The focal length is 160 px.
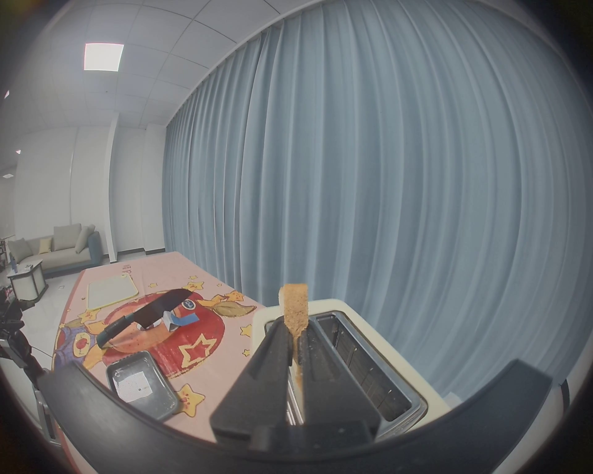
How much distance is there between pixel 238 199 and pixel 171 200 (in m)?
2.13

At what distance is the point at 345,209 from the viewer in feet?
2.47

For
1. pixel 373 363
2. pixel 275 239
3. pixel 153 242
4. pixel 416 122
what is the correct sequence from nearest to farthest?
pixel 373 363
pixel 416 122
pixel 275 239
pixel 153 242

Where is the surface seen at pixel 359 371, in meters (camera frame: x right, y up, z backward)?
(0.053, -0.112, -0.104)

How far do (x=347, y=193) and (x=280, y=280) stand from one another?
736 millimetres

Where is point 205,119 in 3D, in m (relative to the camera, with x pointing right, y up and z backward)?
(-1.046, 1.340, -1.430)

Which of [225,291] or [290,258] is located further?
[290,258]

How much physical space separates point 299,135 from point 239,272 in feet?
3.67

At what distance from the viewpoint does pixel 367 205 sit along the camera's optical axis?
0.69m

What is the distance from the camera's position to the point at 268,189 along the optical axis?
1020mm

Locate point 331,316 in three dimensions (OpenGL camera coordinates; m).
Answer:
(0.042, -0.097, -0.181)

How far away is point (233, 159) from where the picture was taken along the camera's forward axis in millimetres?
1172

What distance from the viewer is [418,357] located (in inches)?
24.50

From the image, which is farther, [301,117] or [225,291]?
[301,117]

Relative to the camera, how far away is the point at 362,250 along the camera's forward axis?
0.73 metres

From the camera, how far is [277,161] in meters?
0.99

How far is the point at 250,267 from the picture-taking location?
1.20m

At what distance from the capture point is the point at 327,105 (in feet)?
2.31

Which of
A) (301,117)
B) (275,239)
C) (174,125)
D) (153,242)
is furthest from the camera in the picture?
(153,242)

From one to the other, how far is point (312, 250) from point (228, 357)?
0.69 meters

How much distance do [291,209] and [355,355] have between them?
0.85 m

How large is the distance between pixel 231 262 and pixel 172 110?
3.28 m

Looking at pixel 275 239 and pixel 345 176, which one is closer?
pixel 345 176
